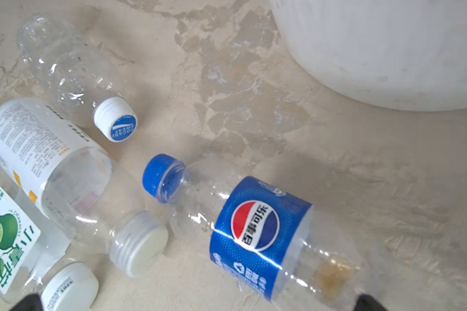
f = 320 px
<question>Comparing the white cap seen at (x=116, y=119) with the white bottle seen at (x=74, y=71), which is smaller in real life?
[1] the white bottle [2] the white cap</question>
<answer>2</answer>
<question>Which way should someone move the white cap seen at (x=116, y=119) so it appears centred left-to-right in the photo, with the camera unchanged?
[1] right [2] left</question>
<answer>1</answer>
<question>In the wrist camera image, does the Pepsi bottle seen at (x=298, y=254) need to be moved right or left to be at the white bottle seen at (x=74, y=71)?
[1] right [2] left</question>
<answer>2</answer>
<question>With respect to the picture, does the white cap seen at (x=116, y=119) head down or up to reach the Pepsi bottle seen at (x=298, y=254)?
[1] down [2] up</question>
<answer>1</answer>
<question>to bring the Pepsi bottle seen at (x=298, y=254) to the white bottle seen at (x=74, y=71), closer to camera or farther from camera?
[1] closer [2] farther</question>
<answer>2</answer>
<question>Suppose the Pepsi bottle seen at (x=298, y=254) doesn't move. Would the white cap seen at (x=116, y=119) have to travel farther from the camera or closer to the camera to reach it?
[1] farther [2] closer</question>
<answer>2</answer>
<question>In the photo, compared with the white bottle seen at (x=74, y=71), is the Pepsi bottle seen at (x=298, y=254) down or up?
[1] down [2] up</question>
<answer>1</answer>
